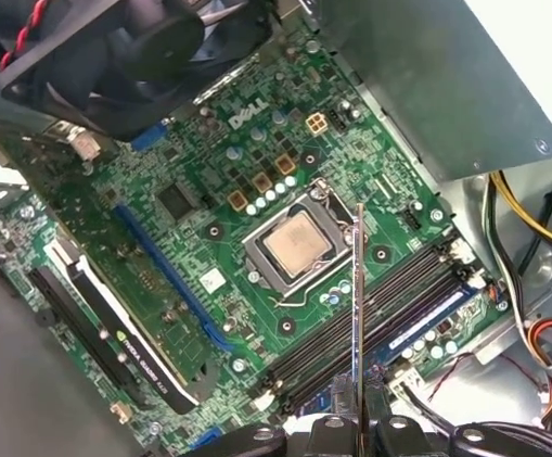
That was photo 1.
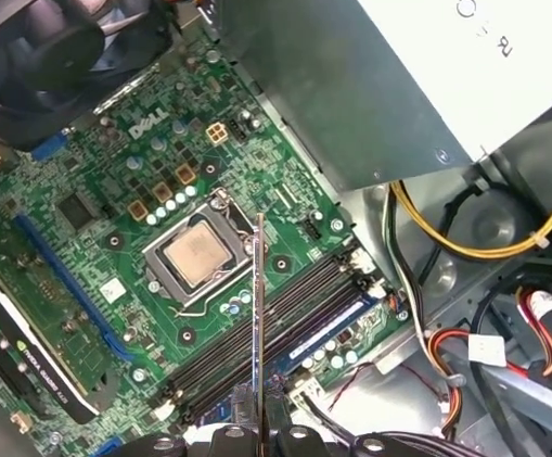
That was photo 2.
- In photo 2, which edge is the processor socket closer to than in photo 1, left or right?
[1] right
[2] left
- [2] left
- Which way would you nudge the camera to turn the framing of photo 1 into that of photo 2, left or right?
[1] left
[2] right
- [2] right
